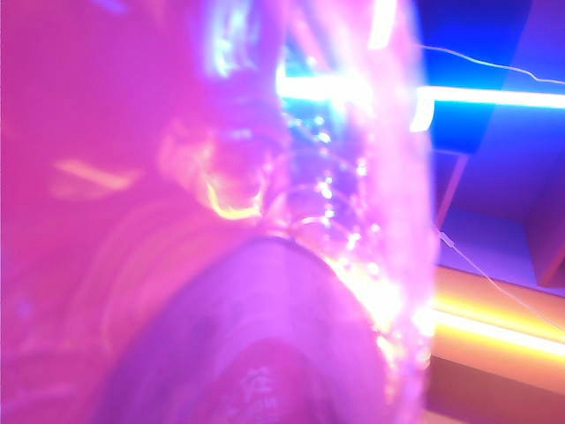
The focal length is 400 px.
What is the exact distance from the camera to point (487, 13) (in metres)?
0.943

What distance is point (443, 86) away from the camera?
40.63 inches

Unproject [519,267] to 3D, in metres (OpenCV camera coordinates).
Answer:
(0.895, 0.218, 1.557)

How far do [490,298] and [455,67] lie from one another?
0.925m

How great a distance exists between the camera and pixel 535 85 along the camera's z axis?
125.6 cm

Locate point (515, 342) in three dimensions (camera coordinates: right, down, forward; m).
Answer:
(0.840, 0.485, 1.488)

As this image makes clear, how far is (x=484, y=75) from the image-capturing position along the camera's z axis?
987 millimetres

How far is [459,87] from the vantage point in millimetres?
1018

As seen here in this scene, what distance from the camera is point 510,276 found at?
1.521 metres

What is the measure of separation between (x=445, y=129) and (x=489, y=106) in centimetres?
11.5

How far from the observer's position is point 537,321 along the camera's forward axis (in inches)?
58.12

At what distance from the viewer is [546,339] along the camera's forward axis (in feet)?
4.794
